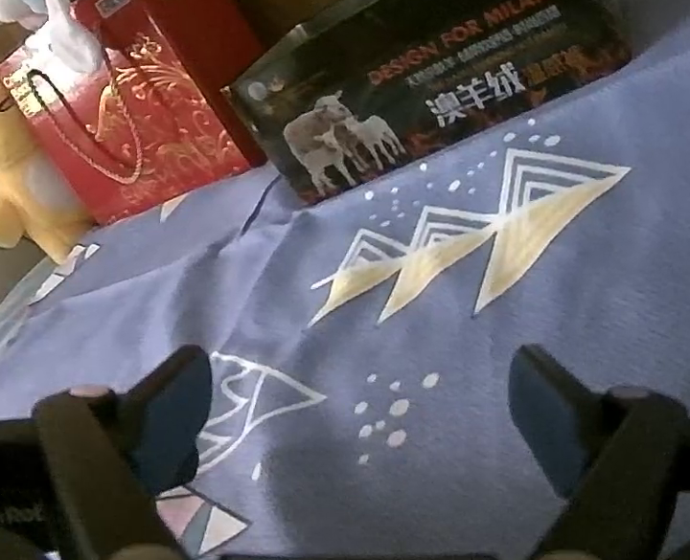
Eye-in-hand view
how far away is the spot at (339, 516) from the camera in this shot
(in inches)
7.8 in
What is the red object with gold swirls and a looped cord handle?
It is a gift bag.
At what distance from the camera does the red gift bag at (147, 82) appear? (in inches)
20.7 in
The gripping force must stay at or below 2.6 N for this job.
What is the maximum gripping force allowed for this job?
The maximum gripping force allowed is 2.6 N.
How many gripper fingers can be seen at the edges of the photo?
Two gripper fingers can be seen.
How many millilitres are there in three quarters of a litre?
There are 750 millilitres in three quarters of a litre.
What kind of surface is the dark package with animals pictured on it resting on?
A bluish patterned cloth
